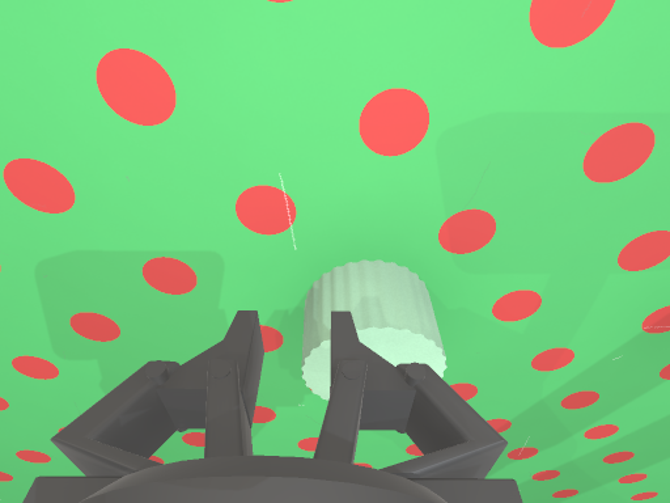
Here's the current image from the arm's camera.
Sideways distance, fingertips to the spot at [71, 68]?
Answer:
6 cm to the left
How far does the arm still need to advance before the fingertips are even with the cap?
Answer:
approximately 1 cm
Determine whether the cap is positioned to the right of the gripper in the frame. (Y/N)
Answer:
Y
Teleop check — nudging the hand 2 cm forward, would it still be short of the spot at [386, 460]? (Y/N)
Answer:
Y
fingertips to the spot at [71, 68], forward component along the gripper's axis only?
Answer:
approximately 4 cm
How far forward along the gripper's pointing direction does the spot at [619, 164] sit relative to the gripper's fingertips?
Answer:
approximately 4 cm
